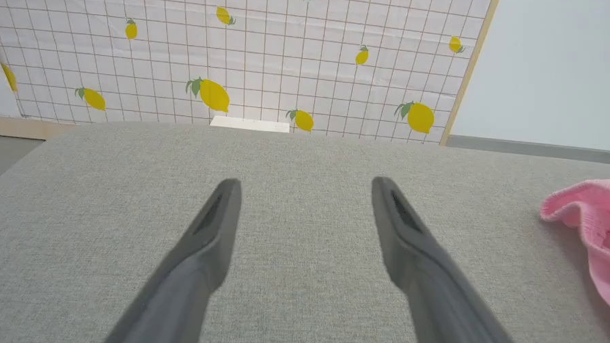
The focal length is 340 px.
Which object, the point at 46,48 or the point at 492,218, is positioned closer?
the point at 492,218

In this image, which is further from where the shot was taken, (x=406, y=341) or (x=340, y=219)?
(x=340, y=219)

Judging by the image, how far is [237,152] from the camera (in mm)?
369

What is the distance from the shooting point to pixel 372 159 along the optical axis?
1.272ft

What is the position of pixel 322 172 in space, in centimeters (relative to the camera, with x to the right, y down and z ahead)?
(1.7, 0.1, 35.2)

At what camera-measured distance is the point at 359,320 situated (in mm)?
216

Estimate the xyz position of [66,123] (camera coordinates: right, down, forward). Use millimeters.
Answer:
(-648, -131, 880)

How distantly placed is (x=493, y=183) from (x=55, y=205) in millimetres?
430

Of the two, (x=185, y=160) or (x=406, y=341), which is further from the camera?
(x=185, y=160)

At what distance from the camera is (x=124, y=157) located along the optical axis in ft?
1.124

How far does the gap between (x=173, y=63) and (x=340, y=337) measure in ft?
2.574

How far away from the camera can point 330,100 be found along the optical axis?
87.0cm

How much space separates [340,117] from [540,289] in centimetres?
68.7

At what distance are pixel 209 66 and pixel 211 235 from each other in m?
0.809

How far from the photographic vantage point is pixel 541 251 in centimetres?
29.1

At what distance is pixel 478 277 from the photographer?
255 mm

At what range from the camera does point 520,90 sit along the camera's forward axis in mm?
1038

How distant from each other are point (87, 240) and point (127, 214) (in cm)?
3.5

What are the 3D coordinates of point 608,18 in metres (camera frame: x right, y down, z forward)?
(0.844, -0.427, 0.928)

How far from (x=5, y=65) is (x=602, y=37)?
1.615m

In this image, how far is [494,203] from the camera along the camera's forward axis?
1.120 feet

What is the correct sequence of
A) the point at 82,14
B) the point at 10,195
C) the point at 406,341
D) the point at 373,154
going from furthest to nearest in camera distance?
the point at 82,14 → the point at 373,154 → the point at 10,195 → the point at 406,341

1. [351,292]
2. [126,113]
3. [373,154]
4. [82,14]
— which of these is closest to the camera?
[351,292]
